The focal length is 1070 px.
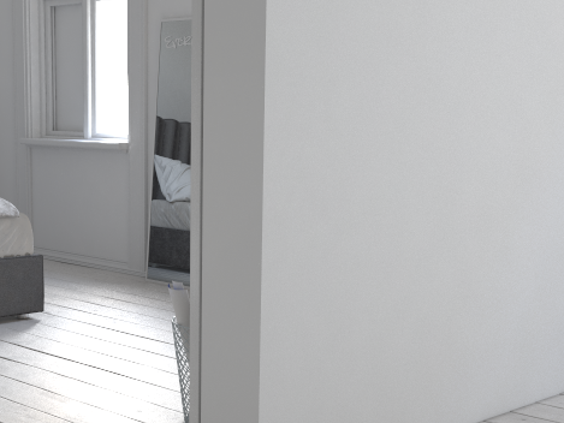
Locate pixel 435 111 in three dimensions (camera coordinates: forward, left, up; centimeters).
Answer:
(326, -46, 30)

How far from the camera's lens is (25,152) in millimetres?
7395

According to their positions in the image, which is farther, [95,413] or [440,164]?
[95,413]

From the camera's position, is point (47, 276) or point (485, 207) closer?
point (485, 207)

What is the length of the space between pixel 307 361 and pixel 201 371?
295 millimetres

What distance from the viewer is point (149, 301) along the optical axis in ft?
18.9

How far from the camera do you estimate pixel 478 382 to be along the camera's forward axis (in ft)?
11.7

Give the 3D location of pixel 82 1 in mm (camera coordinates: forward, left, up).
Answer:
(7048, 1306, 1365)

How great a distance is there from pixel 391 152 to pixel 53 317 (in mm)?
2652

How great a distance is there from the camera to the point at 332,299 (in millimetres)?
2970

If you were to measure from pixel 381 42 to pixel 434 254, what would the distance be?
2.27ft

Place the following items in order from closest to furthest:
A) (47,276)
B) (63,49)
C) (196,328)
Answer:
(196,328)
(47,276)
(63,49)

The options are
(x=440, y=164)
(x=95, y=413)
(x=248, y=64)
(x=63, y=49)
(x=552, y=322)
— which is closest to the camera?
(x=248, y=64)

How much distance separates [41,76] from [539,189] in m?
4.50

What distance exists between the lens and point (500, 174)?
140 inches

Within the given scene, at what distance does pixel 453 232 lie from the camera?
338 cm

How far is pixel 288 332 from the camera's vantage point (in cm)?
284

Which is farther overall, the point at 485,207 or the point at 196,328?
the point at 485,207

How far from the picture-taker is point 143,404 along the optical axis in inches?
146

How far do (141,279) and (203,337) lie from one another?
11.9 ft

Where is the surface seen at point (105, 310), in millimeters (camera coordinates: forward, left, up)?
(5444, 911, -510)

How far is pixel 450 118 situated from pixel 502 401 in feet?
3.44

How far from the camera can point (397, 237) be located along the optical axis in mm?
3169
